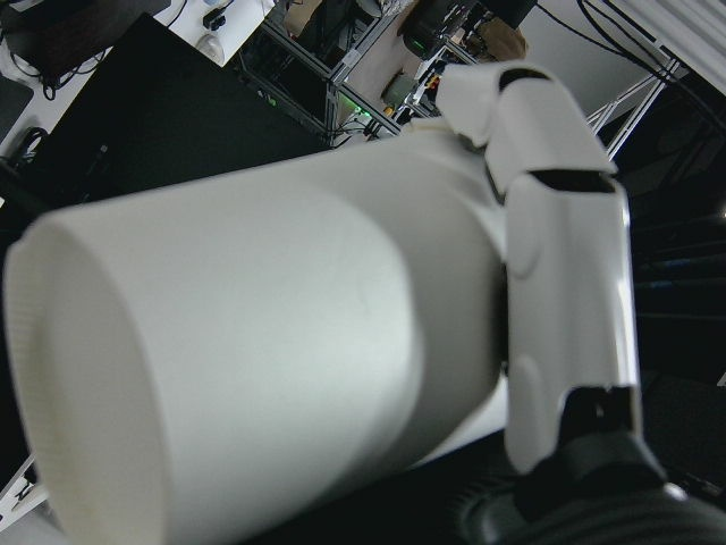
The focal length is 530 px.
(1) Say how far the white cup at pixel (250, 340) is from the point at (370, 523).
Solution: About 5.5 cm
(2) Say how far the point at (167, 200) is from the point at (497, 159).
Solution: About 7.0 cm
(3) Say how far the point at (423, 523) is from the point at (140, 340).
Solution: About 7.0 cm
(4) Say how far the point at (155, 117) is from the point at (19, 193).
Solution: About 18.4 cm
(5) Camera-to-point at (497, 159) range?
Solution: About 11.2 cm
